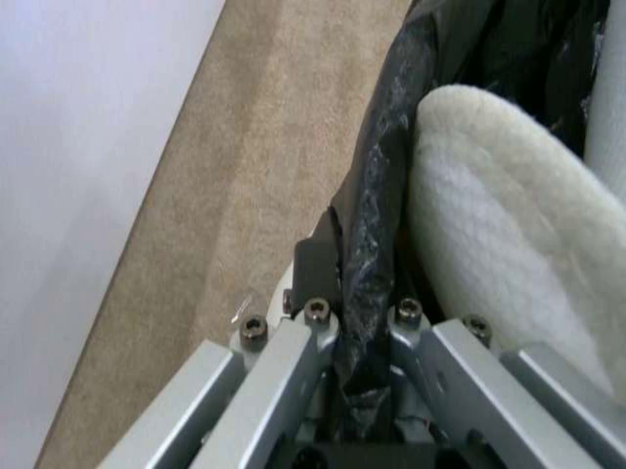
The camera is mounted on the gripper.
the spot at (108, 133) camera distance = 440mm
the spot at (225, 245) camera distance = 550mm
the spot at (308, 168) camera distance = 629mm
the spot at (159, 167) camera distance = 592mm
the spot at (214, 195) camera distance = 583mm
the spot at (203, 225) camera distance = 559mm
